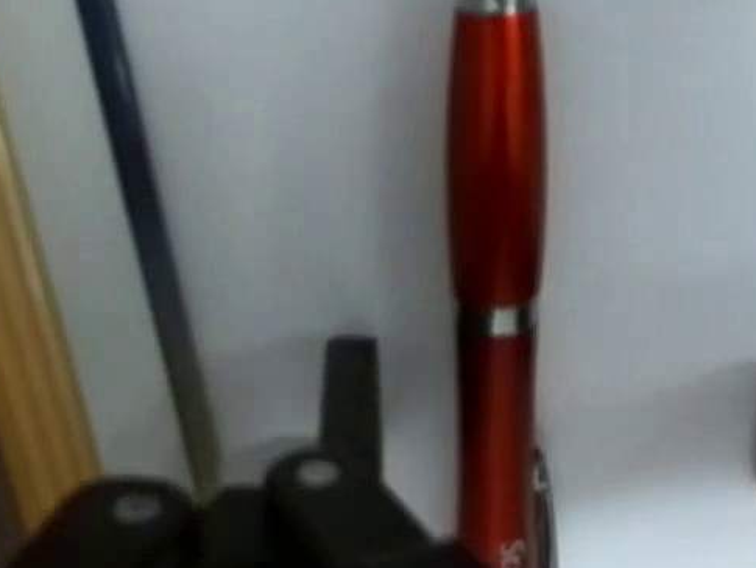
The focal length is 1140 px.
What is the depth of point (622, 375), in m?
0.164
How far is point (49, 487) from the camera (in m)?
0.142
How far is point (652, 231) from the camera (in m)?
0.155
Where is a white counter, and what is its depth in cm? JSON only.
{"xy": [666, 167], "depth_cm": 15.1}
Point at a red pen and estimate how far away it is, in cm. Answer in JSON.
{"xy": [494, 167], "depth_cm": 14.5}
